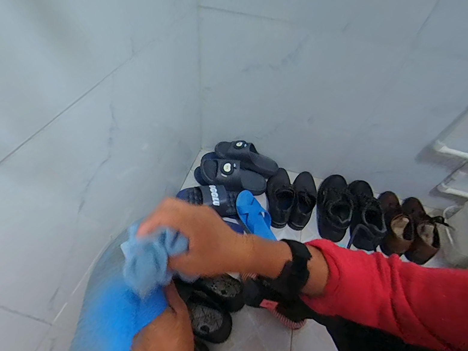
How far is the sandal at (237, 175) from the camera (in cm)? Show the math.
Endpoints: (199, 168), (266, 182)
True span ≈ 26.5 cm
Span in the image = √((266 − 199)² + (182 − 168)²) = 68 px
Focal length ≈ 240 px
Distance from the camera = focal length × true span ÷ span in the image = 240 × 26.5 ÷ 68 = 93.5 cm
